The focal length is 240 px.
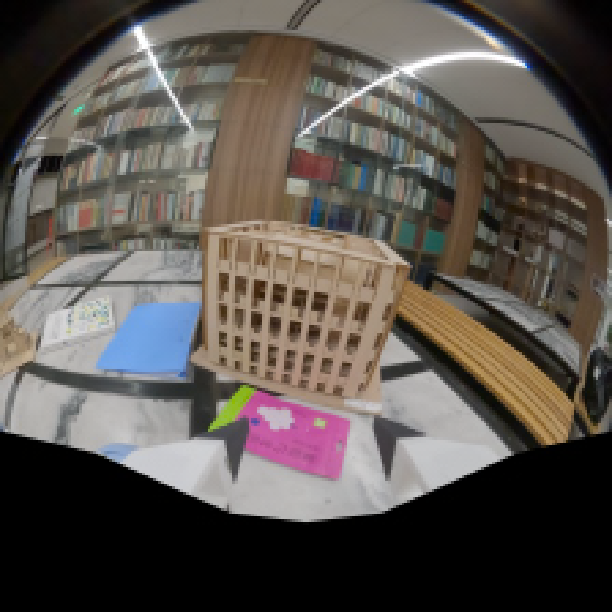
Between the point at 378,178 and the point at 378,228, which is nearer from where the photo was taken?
the point at 378,178

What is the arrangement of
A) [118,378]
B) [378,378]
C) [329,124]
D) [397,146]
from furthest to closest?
[397,146] > [329,124] > [378,378] > [118,378]

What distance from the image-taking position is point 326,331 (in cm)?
38.4

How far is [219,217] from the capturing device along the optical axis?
188.8cm

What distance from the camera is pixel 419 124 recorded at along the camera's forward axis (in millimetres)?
2010

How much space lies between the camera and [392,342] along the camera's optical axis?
0.677 metres

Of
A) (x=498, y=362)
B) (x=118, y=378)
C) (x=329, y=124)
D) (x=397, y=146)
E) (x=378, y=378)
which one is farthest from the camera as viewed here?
(x=397, y=146)

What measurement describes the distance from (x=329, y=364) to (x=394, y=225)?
2467 mm

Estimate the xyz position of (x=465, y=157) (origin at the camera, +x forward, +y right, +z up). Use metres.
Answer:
(2.267, 2.282, 2.157)

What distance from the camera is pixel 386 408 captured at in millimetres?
425

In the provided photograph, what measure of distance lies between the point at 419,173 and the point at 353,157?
897 mm

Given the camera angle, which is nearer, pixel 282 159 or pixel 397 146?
pixel 282 159

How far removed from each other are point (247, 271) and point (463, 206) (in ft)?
11.407

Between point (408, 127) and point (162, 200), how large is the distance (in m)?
2.780

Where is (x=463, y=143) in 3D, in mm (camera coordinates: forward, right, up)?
(2199, 2279, 2390)

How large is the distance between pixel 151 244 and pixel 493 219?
5542 mm

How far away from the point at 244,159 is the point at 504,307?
2.479m

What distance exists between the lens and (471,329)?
1.074m

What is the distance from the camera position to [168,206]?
1719mm

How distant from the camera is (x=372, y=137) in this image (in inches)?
76.98

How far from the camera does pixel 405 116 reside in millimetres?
1922

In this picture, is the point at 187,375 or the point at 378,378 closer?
the point at 187,375

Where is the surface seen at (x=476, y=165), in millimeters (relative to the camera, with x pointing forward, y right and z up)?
(2397, 2618, 2190)
